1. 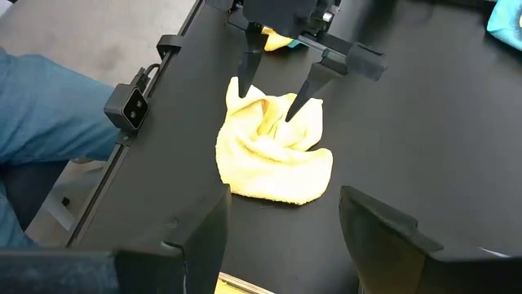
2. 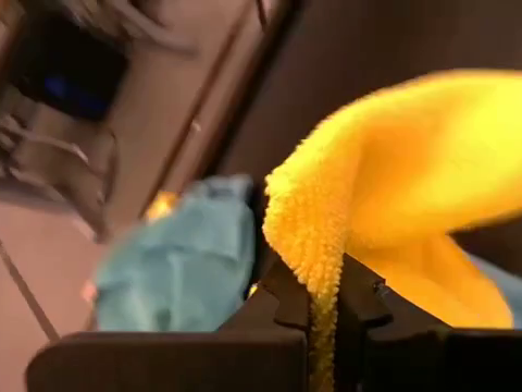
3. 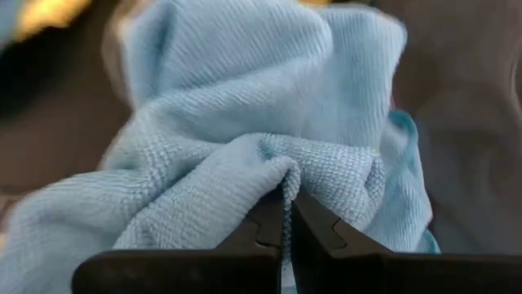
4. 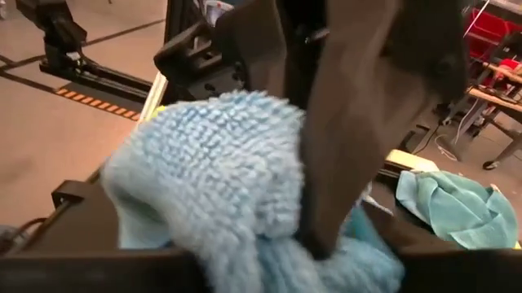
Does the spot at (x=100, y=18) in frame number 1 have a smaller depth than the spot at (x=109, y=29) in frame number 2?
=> Yes.
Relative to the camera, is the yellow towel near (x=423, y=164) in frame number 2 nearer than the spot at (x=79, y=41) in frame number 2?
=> Yes.
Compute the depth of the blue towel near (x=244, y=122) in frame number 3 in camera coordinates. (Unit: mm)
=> 107mm.
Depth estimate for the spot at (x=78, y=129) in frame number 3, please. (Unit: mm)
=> 205mm.
